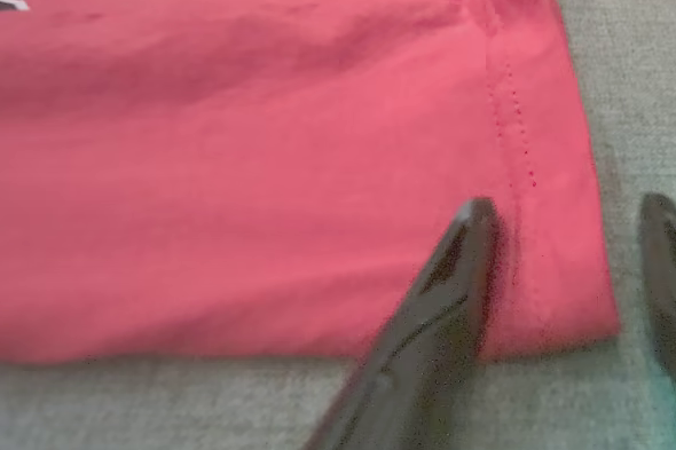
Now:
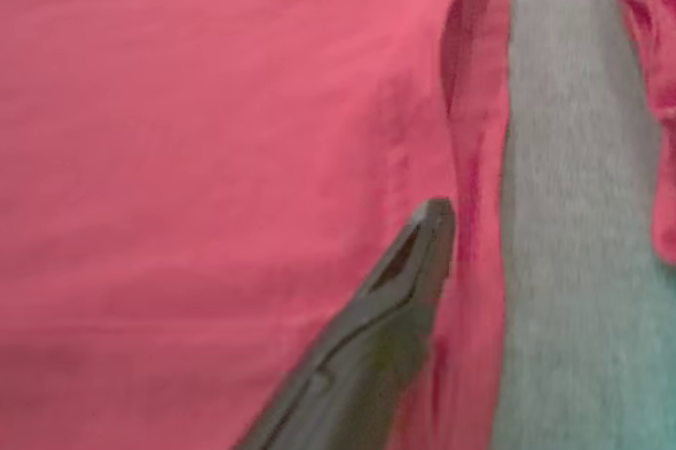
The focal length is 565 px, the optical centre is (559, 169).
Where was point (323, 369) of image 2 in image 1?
on the gripper
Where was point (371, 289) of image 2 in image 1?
on the gripper
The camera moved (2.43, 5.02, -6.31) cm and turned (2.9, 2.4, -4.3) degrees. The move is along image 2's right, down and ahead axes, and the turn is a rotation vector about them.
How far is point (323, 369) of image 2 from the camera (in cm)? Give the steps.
Match in image 1: it moves with the camera, so can't triangulate
Depth ≈ 7.1 cm
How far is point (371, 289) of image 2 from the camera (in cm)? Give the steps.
Match in image 1: it moves with the camera, so can't triangulate
Depth ≈ 8.5 cm
